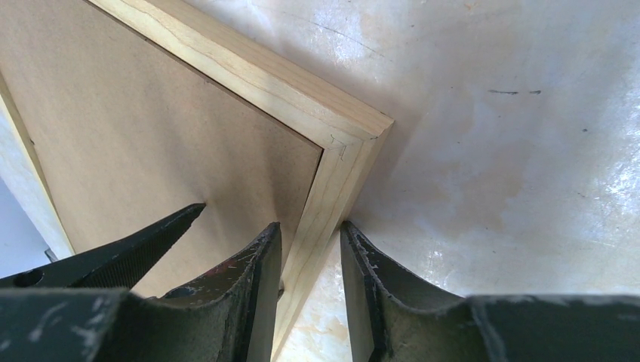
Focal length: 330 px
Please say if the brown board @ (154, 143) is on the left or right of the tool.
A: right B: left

B

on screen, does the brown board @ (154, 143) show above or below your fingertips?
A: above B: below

A

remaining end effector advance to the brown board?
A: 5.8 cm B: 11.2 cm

A

